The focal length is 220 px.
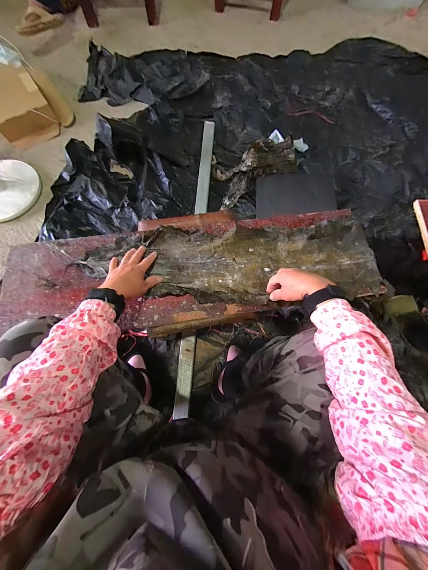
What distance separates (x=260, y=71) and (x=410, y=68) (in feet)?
2.82

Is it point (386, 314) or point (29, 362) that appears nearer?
point (29, 362)

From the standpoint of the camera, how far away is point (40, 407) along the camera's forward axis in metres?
0.26

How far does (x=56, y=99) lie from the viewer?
102.9cm

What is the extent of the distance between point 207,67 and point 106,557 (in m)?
1.74

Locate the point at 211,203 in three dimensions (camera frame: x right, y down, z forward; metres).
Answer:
(-0.011, -0.359, 0.955)

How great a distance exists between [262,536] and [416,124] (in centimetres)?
172.3

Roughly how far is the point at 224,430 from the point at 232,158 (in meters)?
1.07

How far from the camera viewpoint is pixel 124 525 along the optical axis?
0.20 m

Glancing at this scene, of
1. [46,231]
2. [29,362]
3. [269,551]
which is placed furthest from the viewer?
[46,231]

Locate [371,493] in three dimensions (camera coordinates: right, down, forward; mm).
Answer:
(149, 198, 205)

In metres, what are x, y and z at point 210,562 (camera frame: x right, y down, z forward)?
(-0.002, 0.206, 0.161)

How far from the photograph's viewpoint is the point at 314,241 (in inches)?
20.68

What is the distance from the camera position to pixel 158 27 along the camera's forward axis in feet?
4.22

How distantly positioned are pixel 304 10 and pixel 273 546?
2.44m

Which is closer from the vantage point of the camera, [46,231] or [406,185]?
[46,231]

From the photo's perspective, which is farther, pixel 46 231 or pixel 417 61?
pixel 417 61

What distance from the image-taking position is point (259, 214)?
3.043 feet

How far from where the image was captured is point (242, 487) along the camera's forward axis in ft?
0.79

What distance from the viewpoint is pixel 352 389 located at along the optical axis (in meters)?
0.30

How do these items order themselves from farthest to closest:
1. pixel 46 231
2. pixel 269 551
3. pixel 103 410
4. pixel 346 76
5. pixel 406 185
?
pixel 346 76 → pixel 406 185 → pixel 46 231 → pixel 103 410 → pixel 269 551

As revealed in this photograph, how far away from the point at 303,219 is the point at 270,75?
114.6cm

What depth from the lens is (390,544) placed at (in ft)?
0.56
